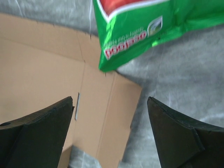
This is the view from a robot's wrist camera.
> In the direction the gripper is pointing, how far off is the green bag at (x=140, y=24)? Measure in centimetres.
3.4 cm
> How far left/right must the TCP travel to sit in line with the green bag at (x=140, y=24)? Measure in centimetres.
right by 2.7 cm
